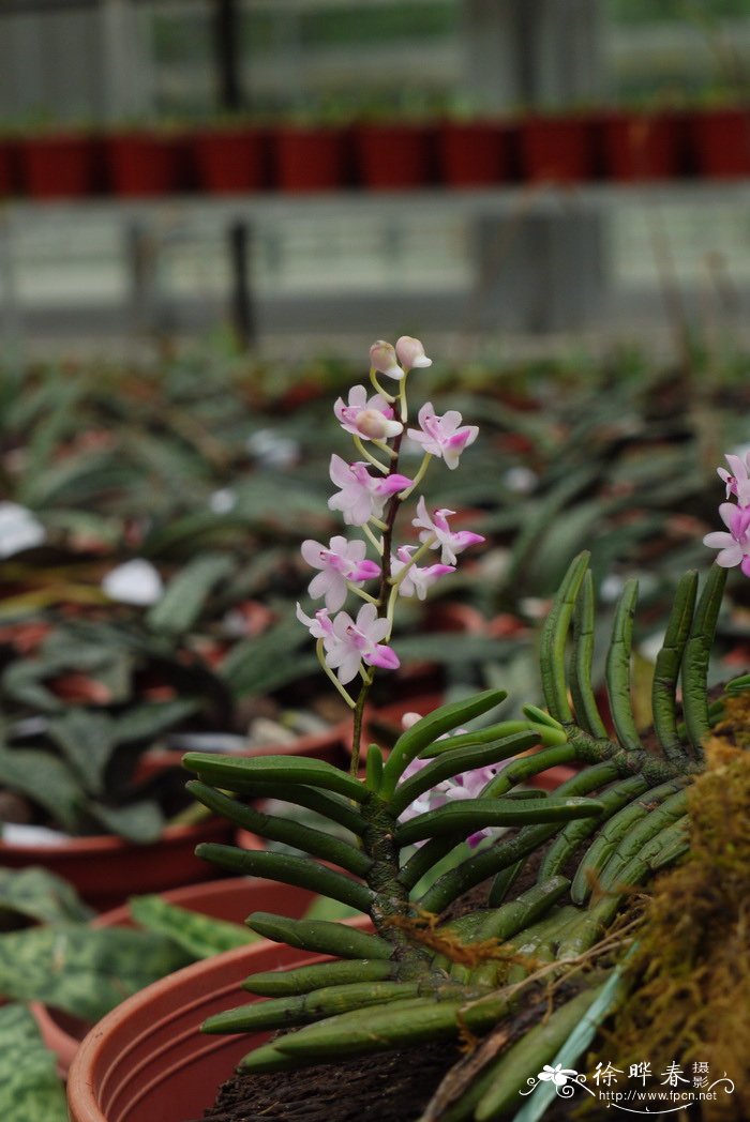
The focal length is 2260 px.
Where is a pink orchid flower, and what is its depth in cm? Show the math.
Position in the image: (448, 791)
Endpoints: (400, 782), (482, 790)
Size in the image = sqrt((482 - 400)**2 + (790 - 782)**2) = 82 px
Real size ~ 2.5 cm
Distance from the camera = focal length * real size / size in the image = 2260 * 2.5 / 82 = 68.9 cm
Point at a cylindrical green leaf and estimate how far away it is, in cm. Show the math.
Position in the image: (306, 1006)
Endpoints: (201, 1027), (417, 984)
Size in the image = sqrt((417 - 201)**2 + (1027 - 984)**2) = 220 px
Real size ~ 6.0 cm
Distance from the camera = focal length * real size / size in the image = 2260 * 6.0 / 220 = 61.6 cm
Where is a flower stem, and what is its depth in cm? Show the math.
Position in the image: (332, 676)
Endpoints: (315, 645), (353, 708)
Size in the image = sqrt((353 - 315)**2 + (708 - 645)**2) = 74 px
Real size ~ 2.1 cm
Distance from the camera = focal length * real size / size in the image = 2260 * 2.1 / 74 = 64.1 cm
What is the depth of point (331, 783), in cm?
63.8
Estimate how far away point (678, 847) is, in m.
0.624
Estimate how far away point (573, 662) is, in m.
0.701
